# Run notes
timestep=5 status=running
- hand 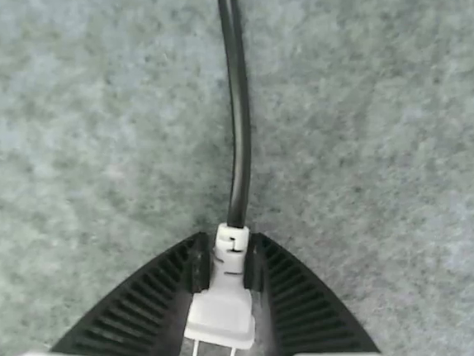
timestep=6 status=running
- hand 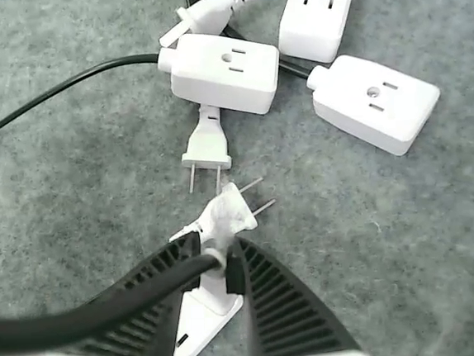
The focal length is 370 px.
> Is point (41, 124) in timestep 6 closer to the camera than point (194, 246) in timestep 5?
no
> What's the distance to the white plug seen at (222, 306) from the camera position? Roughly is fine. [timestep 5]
121 mm
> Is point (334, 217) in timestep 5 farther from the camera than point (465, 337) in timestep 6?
no
